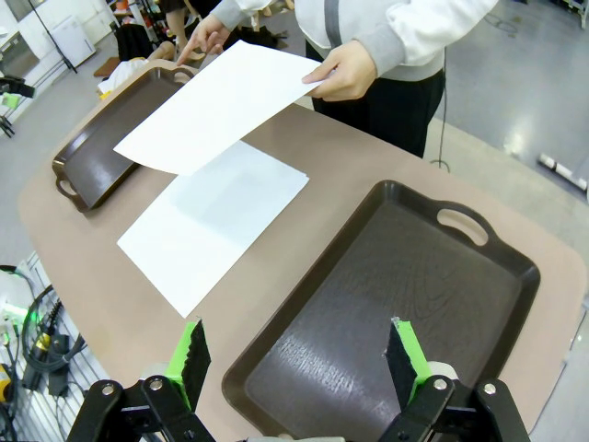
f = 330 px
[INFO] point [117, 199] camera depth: 23.4 inches
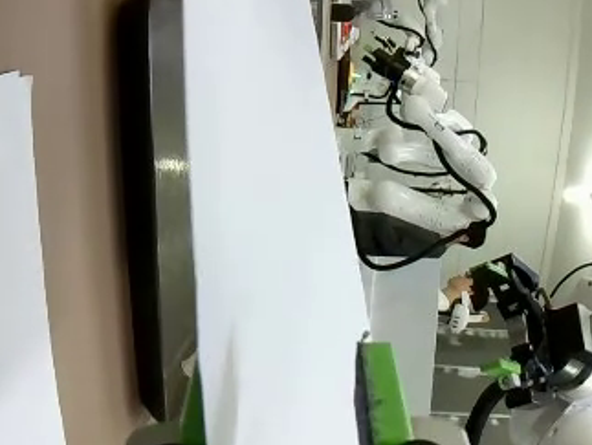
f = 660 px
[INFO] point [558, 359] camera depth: 23.7 inches
